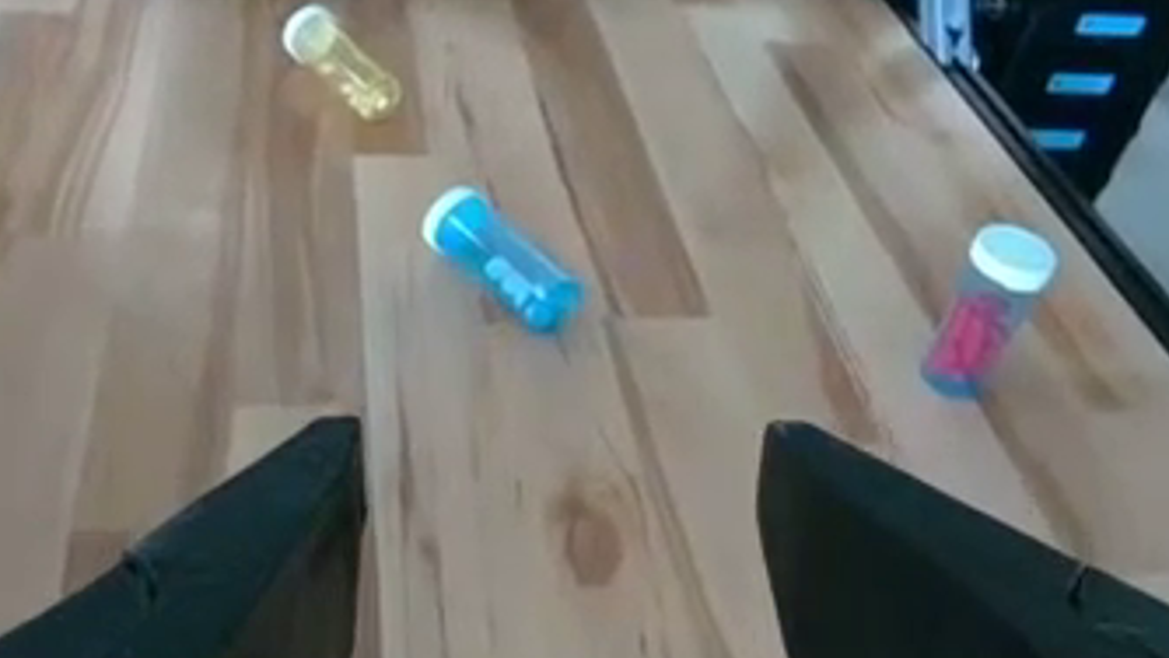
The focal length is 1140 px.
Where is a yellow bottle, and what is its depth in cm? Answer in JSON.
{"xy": [320, 43], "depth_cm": 52.1}
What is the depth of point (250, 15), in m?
0.568
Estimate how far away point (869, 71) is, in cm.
59.8
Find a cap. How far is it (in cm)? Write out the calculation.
Pixel: (1013, 253)
Edges: (977, 232), (1049, 281)
Size in pixels = √((1049 − 977)² + (281 − 232)²) = 87 px
Real size ≈ 2.8 cm
Depth = focal length × real size ÷ size in pixels = 1140 × 2.8 ÷ 87 = 36.7 cm
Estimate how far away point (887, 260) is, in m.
0.472
